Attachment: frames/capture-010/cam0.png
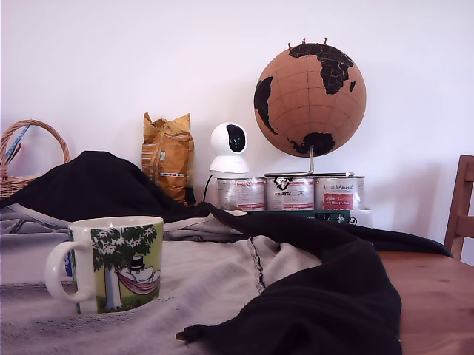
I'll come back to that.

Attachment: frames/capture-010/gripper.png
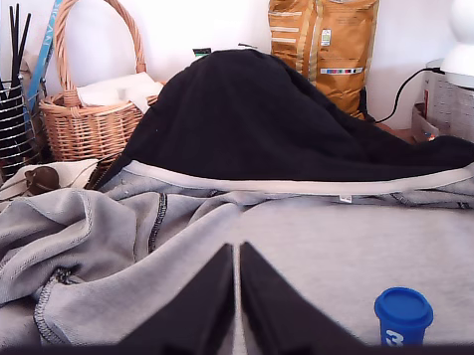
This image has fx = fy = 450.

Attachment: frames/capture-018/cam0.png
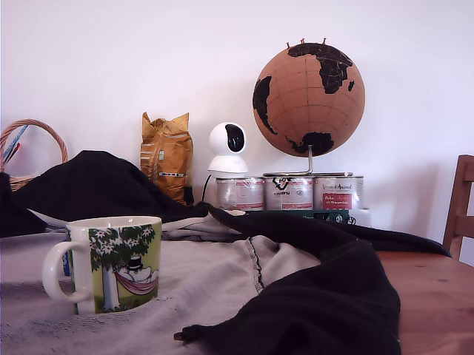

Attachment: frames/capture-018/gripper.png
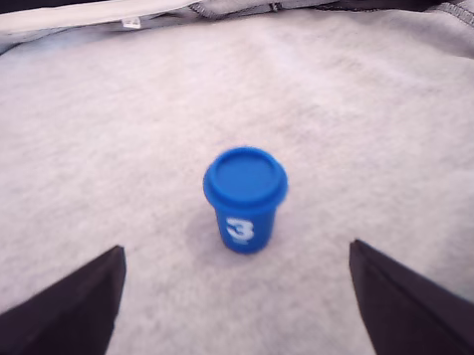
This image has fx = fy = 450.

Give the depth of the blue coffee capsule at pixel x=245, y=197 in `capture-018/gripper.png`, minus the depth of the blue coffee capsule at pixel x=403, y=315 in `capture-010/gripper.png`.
-12.6 centimetres
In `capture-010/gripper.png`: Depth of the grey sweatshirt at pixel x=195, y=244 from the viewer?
about 46.5 centimetres
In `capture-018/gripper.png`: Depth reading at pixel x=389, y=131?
about 26.9 centimetres
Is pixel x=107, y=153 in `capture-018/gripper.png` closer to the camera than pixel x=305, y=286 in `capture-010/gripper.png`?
yes
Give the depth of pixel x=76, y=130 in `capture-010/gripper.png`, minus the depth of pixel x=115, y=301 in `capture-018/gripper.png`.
49.2 centimetres
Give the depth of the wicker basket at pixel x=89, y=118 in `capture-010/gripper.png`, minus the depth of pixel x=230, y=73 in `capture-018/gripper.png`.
30.0 centimetres
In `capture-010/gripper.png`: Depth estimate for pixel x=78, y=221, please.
about 43.3 centimetres
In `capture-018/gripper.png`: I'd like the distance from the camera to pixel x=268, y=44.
about 33.7 centimetres
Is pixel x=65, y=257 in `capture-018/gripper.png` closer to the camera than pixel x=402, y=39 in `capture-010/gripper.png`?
yes
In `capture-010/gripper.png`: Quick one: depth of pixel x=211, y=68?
about 56.4 centimetres
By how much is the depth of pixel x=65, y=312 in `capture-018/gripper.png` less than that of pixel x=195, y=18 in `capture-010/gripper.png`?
60.5 centimetres
